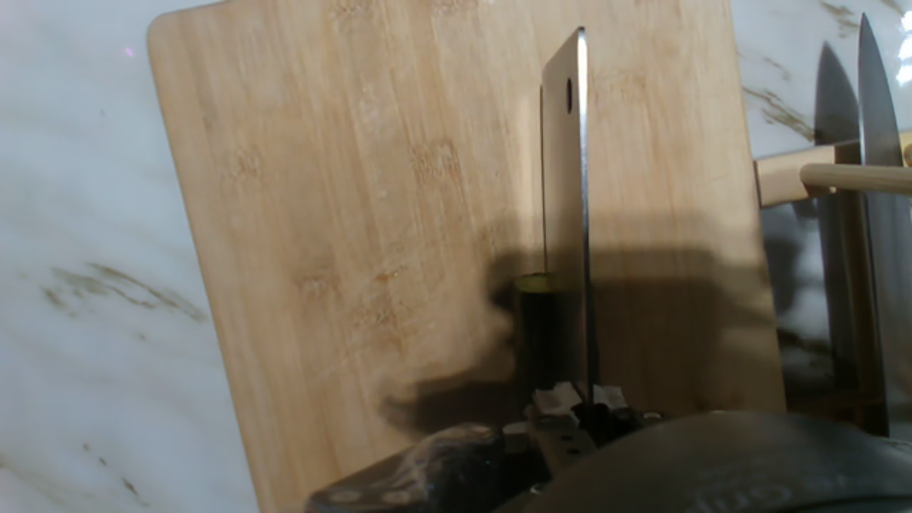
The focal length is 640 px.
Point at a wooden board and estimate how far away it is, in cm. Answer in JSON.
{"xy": [349, 106], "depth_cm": 26.6}
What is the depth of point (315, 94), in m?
0.266
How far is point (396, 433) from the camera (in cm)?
28.5
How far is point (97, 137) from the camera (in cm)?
28.7
